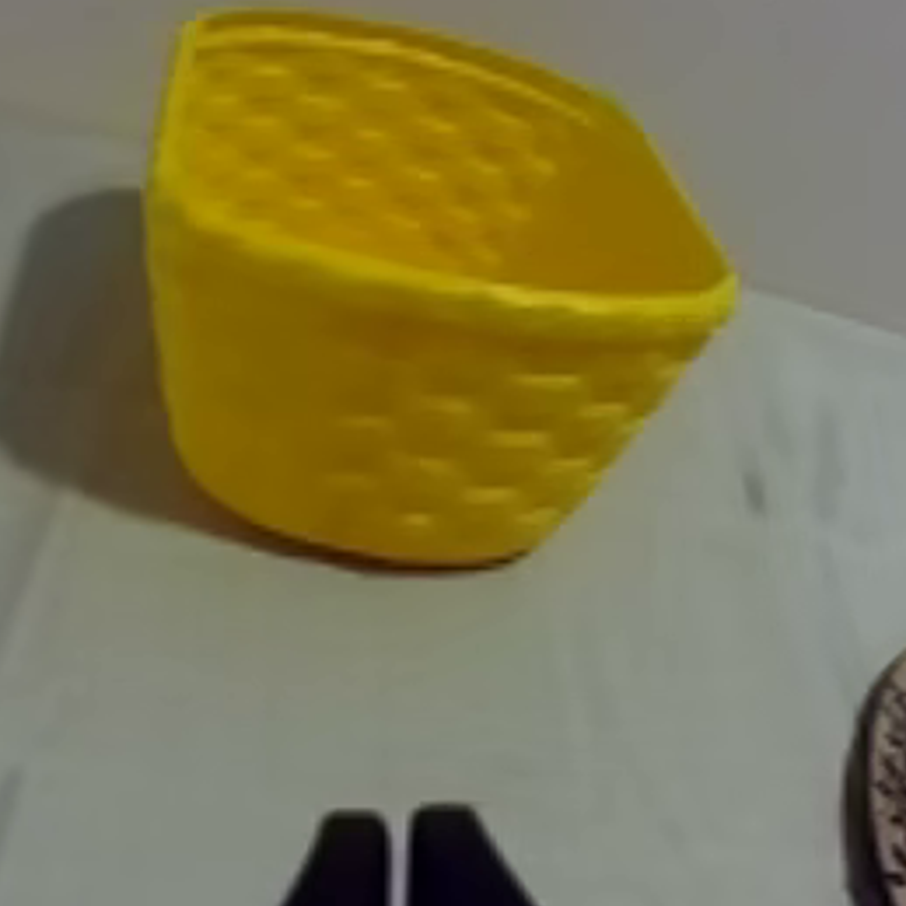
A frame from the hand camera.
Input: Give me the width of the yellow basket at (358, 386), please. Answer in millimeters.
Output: 167
